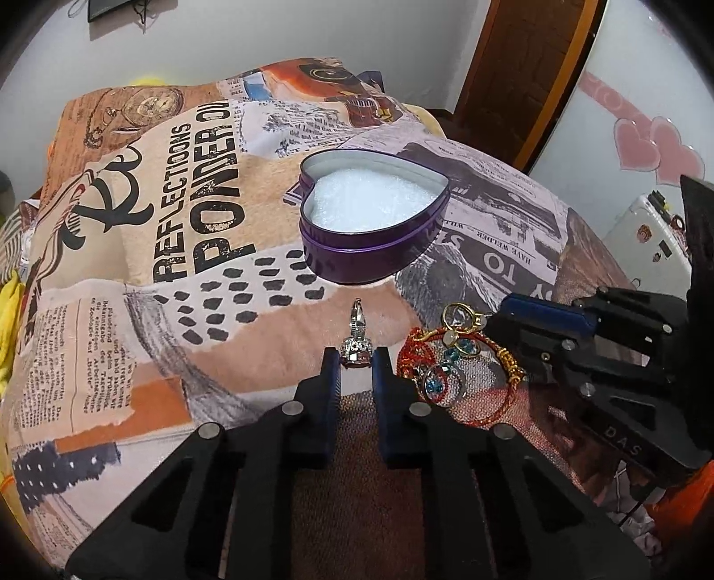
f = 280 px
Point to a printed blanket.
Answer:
x=134, y=277
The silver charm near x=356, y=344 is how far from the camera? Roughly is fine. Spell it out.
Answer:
Thirteen centimetres
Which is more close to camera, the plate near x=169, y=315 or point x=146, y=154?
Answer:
Not in the image
